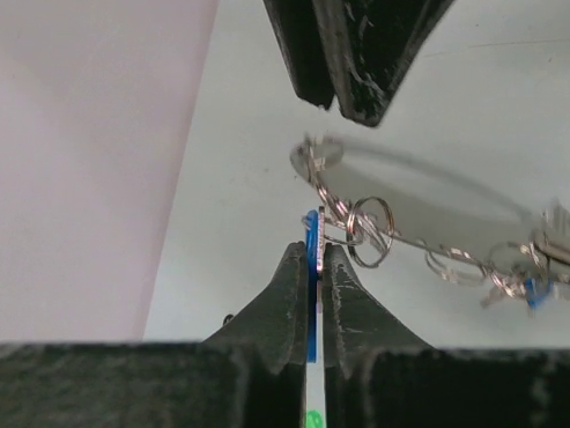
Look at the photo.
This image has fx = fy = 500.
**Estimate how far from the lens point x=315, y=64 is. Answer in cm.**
16.4 cm, roughly.

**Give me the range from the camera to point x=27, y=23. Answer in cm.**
57.0 cm from the camera.

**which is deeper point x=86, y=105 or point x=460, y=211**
That's point x=86, y=105.

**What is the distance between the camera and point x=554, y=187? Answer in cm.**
Approximately 33.1 cm.

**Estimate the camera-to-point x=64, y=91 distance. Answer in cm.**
Maybe 61.3 cm.

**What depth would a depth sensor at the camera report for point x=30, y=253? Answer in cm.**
Estimated at 64.0 cm.

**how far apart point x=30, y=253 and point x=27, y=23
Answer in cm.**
Approximately 27.3 cm.

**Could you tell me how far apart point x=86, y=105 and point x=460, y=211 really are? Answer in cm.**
That's roughly 47.6 cm.

